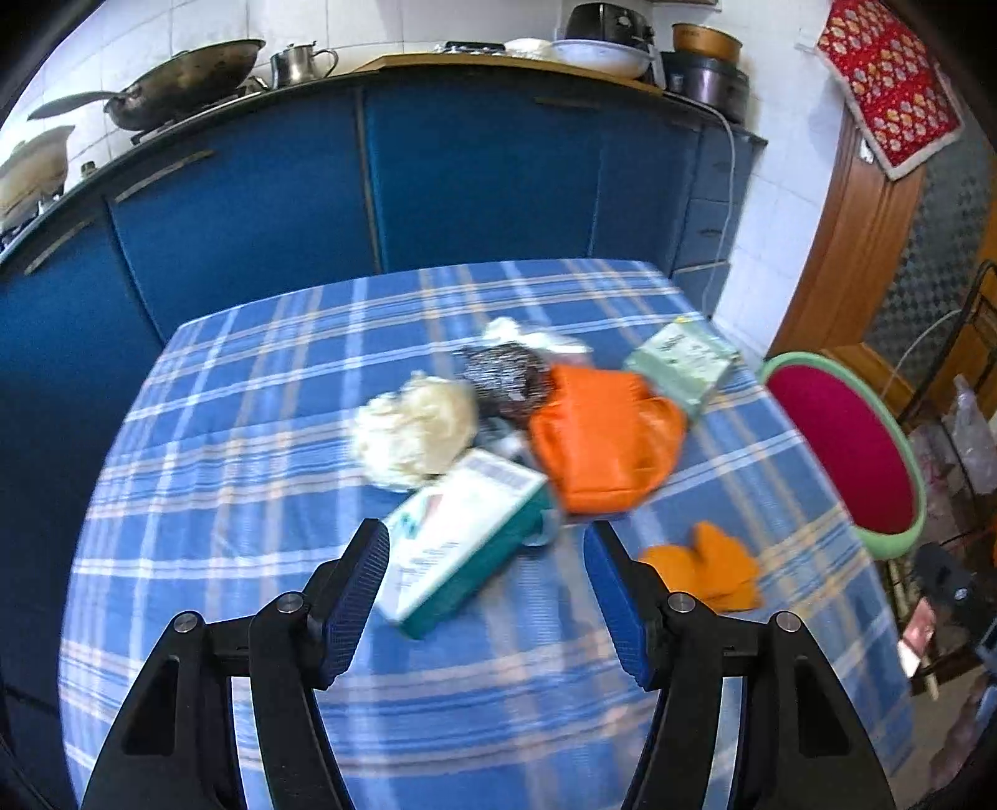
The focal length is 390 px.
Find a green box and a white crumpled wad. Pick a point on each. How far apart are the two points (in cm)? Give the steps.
Green box: pixel (683, 362), depth ≈ 23.0 cm
White crumpled wad: pixel (415, 430), depth ≈ 16.9 cm
Gap in the image plane ≈ 16.7 cm
Depth gap = 23.0 - 16.9 = 6.1 cm
Straight-line distance = √(gap in the image plane² + depth gap²) = √(16.7² + 6.1²) = 17.8 cm
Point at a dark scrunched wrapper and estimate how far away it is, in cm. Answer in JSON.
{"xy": [505, 377], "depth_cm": 19.8}
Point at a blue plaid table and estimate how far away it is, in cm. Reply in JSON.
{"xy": [262, 474], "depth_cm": 20.5}
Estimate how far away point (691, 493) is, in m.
0.193
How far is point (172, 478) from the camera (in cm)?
20.0
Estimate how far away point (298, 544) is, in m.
0.176
